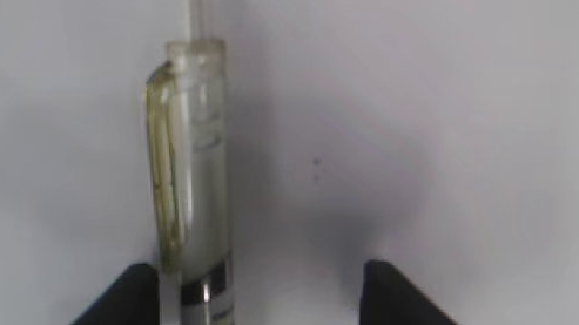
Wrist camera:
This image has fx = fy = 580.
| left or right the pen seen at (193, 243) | Left |
